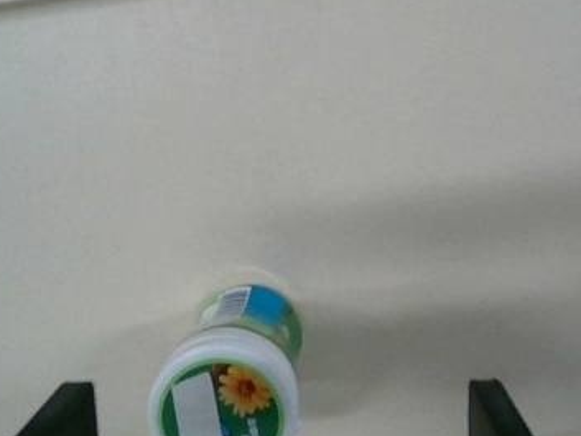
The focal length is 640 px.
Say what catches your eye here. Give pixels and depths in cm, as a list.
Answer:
- green gum (223, 405): 23.7 cm
- beige tray (285, 101): 29.6 cm

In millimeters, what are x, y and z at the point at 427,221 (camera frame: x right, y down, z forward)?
(65, 1, 302)

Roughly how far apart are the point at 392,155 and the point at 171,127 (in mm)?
105

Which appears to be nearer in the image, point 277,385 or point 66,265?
point 277,385

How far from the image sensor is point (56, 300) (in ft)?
1.05

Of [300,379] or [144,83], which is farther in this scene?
[300,379]

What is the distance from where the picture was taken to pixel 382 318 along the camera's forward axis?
0.31m

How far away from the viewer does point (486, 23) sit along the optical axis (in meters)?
0.28

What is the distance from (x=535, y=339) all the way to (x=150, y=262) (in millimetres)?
191

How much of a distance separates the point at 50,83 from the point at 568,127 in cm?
24.5

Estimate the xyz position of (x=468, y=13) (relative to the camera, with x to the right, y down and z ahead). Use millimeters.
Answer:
(82, -94, 283)

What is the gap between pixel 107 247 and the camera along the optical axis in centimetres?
31.3

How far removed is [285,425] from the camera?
0.776ft

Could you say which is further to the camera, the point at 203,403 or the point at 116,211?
the point at 116,211

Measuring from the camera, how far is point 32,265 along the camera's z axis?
1.039 feet

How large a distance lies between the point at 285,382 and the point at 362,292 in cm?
8.5

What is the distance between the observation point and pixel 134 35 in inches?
11.59

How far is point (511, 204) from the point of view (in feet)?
0.98
